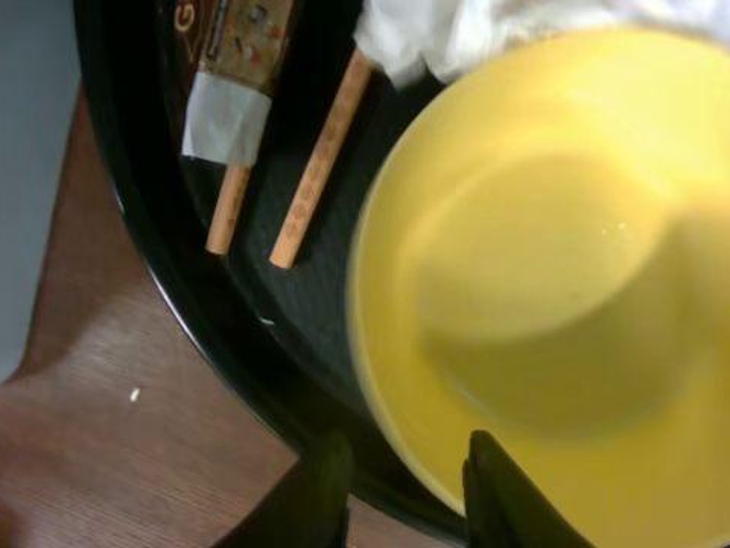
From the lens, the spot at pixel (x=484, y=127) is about 12.2 centimetres away.
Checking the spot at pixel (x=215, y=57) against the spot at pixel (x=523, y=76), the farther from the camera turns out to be the spot at pixel (x=215, y=57).
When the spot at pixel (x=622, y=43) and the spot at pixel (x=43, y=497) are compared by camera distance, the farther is the spot at pixel (x=43, y=497).
